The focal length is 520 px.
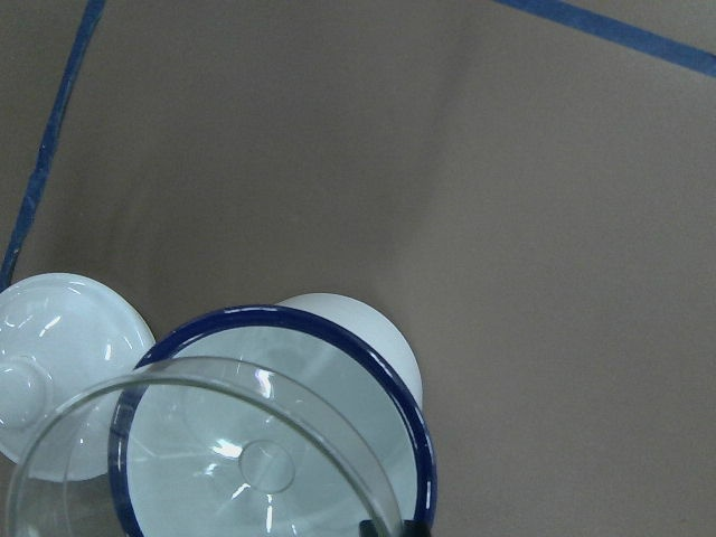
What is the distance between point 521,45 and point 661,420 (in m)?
0.191

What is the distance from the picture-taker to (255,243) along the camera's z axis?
0.882 ft

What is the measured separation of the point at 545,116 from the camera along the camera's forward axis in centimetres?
24.7

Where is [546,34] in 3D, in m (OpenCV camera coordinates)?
(0.089, -0.112, 0.244)

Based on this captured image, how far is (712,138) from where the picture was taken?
23.8 centimetres

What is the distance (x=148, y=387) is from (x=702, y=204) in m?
0.249

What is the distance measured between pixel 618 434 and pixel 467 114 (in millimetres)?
171

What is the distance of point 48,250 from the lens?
284 millimetres

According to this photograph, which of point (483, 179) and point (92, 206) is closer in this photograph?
point (483, 179)

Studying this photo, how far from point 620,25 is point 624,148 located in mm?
57

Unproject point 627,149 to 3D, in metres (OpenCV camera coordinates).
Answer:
(0.126, -0.057, 0.243)

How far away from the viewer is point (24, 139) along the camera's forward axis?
28.2 cm

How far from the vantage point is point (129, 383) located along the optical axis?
17.3 cm

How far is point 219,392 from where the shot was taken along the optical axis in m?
0.166

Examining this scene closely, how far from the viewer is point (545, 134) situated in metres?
0.247

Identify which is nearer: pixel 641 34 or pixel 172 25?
pixel 641 34

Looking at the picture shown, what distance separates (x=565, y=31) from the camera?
243 mm

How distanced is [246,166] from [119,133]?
0.237 ft

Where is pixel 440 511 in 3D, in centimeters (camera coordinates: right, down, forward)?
(4.2, 12.2, 26.3)

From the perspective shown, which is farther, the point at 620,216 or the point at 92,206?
the point at 92,206

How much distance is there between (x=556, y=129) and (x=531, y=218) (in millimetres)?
44
